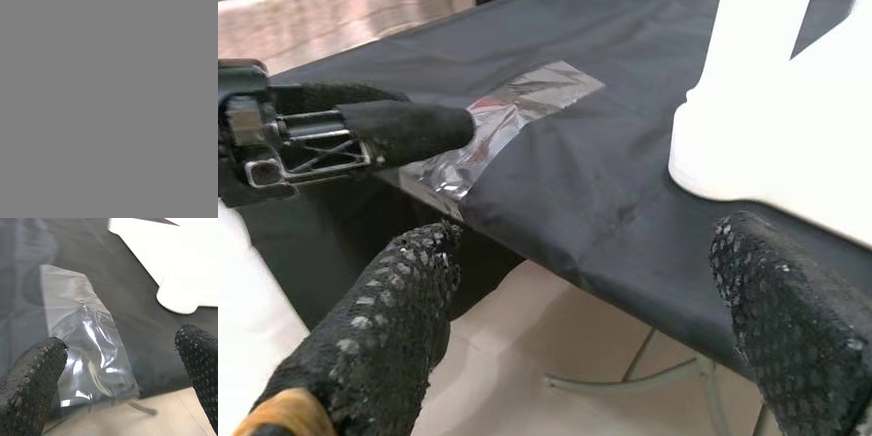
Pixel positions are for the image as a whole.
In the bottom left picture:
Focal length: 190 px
Query: In three-dimensional space, how far apart are the surface at (18, 342) and the surface at (61, 349)? In cm, please. Return JSON.
Result: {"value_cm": 8.9}
Query: The surface at (8, 268) further away than the surface at (67, 331)? Return JSON.
Result: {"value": true}
Query: Depth ordering question: the surface at (123, 229) in front of the surface at (18, 342) relative to the camera? Return JSON.
Result: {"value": false}
Query: The surface at (96, 279) nearer to the lens than the surface at (61, 349)? Return JSON.
Result: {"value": false}
Query: Distance of the surface at (176, 309) from the lens? In cm, please. Return JSON.
Result: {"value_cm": 24.3}
Query: How far are the surface at (176, 309) and the surface at (8, 268) from each other? In cm, please. Return JSON.
Result: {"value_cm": 23.0}
Query: What is the direct line distance between the surface at (123, 229) and the surface at (96, 279)? In cm, please. Return JSON.
Result: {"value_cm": 21.2}
